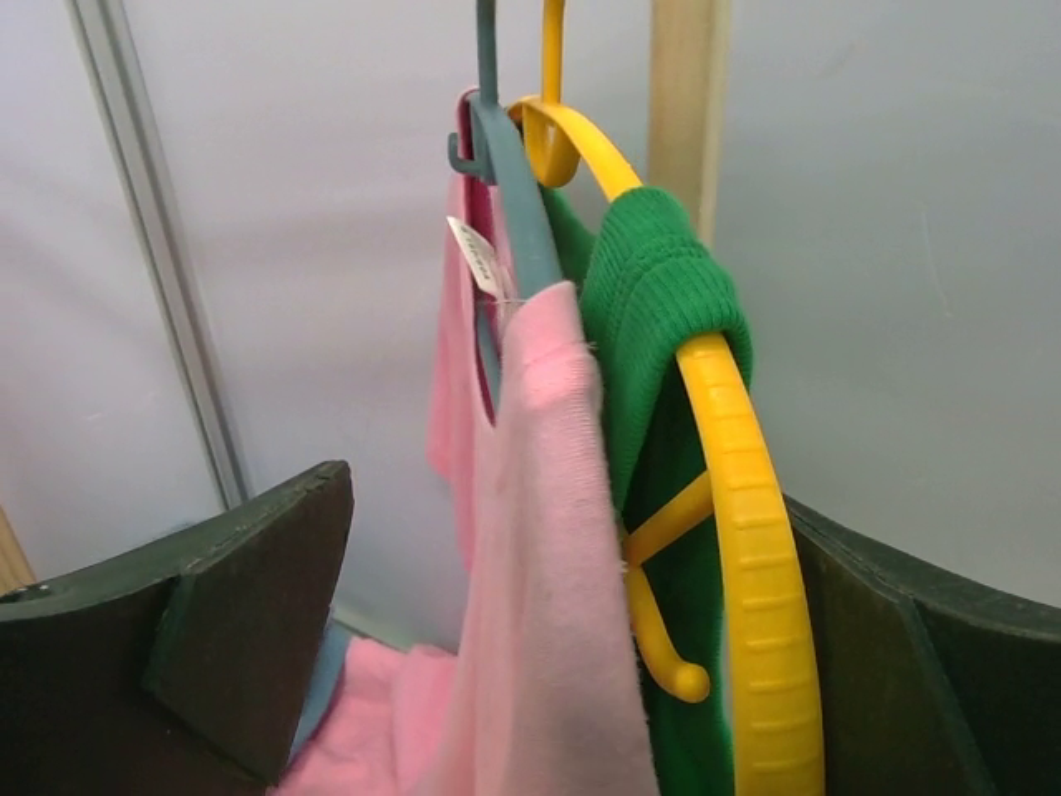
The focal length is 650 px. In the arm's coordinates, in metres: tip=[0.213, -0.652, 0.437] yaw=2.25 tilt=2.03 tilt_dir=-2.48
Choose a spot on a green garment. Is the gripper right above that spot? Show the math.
Green garment: at (654, 291)
Where the gripper would land: (537, 484)
Error right in the picture ~ 0.024 m
Error up in the picture ~ -0.015 m (measured parallel to the ground, though from here the point appears above the landing spot)
Picture right, in the arm's axes = (cos(yaw), sin(yaw)) = (cos(2.25), sin(2.25)) = (-0.628, 0.778)
Picture up, in the arm's axes = (-sin(yaw), cos(yaw)) = (-0.778, -0.628)
Move = error right * picture right + error up * picture up = 0.024 * (-0.628, 0.778) + (-0.015) * (-0.778, -0.628) = (-0.003, 0.028) m
Goal = tip + move = (0.213, -0.652) + (-0.003, 0.028) = (0.210, -0.624) m
Distance to move = sqrt((-0.003)**2 + 0.028**2) = 0.028 m
Lined up (within 0.02 m)? 0.028 >= 0.02, so no
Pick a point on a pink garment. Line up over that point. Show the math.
Pink garment: at (532, 713)
Where the gripper would land: (537, 484)
Error right in the picture ~ 0.000 m
Error up in the picture ~ -0.046 m
Picture right, in the arm's axes = (cos(yaw), sin(yaw)) = (cos(2.25), sin(2.25)) = (-0.628, 0.778)
Picture up, in the arm's axes = (-sin(yaw), cos(yaw)) = (-0.778, -0.628)
Move = error right * picture right + error up * picture up = 0.000 * (-0.628, 0.778) + (-0.046) * (-0.778, -0.628) = (0.036, 0.029) m
Goal = tip + move = (0.213, -0.652) + (0.036, 0.029) = (0.249, -0.623) m
Distance to move = sqrt(0.036**2 + 0.029**2) = 0.046 m
Lined up to begin with (within 0.02 m)? 0.046 >= 0.02, so no
